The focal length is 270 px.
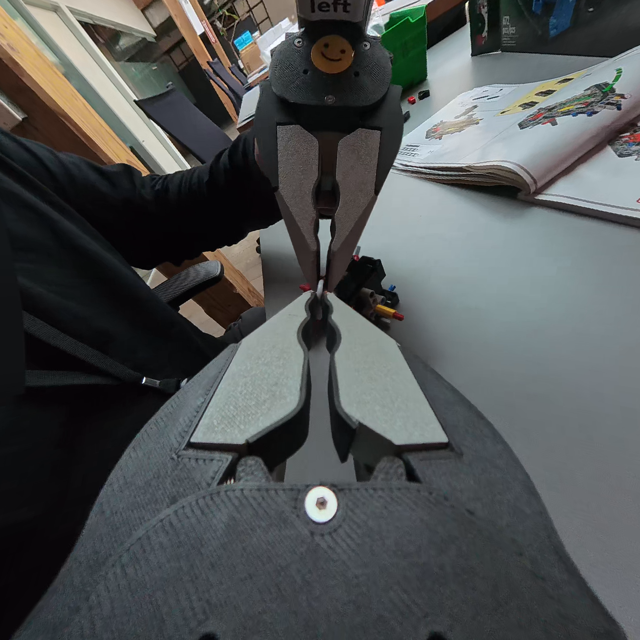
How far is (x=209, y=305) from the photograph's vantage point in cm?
116.0

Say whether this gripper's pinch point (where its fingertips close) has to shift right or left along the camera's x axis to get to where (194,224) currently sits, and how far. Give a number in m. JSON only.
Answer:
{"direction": "left", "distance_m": 0.168}

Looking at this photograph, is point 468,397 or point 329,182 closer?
point 468,397

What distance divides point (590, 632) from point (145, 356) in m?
0.316

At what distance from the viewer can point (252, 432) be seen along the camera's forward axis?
0.218 feet

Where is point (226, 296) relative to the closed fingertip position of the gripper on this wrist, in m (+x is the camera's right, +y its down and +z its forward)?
(-0.397, -0.088, 0.994)

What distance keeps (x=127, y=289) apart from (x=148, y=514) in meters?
0.302

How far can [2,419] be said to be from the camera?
0.171m

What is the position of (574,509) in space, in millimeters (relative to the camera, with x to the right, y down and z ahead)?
(114, 85, 120)

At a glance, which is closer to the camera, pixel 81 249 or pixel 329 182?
pixel 329 182

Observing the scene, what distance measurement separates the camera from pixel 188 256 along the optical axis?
0.410m

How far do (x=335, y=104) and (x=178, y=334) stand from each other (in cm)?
27.9

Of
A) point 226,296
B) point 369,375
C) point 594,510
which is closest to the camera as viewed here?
point 369,375

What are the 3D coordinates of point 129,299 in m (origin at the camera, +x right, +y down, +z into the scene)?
(-0.204, -0.022, 0.288)

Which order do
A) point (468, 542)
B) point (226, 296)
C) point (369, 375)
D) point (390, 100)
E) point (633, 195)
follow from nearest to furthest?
point (468, 542) → point (369, 375) → point (390, 100) → point (633, 195) → point (226, 296)

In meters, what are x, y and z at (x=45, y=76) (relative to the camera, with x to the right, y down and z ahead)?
(-0.697, -0.618, 0.680)

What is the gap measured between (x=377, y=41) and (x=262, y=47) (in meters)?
3.663

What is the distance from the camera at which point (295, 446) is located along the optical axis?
7.4 centimetres

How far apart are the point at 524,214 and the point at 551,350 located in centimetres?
13.5

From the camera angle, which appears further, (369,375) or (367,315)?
(367,315)

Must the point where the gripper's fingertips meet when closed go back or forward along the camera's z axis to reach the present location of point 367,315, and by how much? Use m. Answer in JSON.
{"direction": "forward", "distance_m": 0.058}

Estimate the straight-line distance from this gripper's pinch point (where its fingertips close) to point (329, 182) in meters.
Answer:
0.099

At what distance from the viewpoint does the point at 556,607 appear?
0.128 ft

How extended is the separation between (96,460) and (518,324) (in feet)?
1.042

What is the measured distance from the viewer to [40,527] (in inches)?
6.62

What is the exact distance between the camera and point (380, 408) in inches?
2.88

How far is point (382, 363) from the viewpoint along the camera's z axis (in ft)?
0.288
